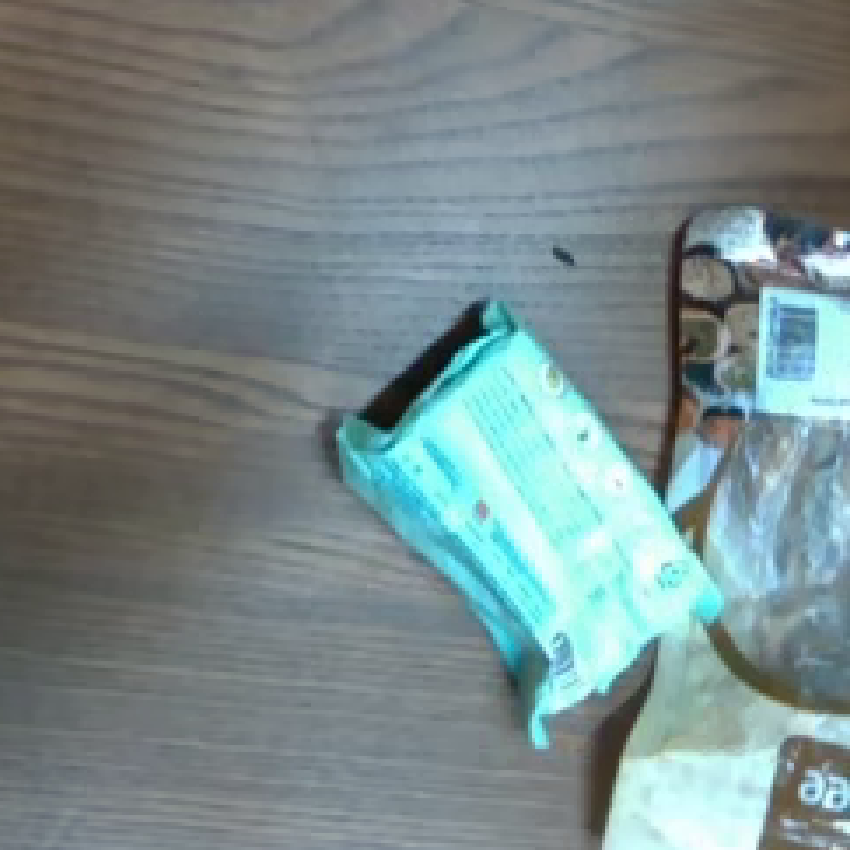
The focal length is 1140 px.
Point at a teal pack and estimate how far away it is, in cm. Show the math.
Position in the image: (505, 484)
Edges: (428, 384), (628, 663)
Apparent size = √((628 - 428)² + (663 - 384)²) = 343 px
Actual size ≈ 11.0 cm
Depth = focal length · actual size / apparent size = 1140 · 11.0 / 343 = 36.6 cm
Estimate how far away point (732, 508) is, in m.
0.362
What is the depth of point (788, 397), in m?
0.354
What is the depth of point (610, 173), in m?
0.377
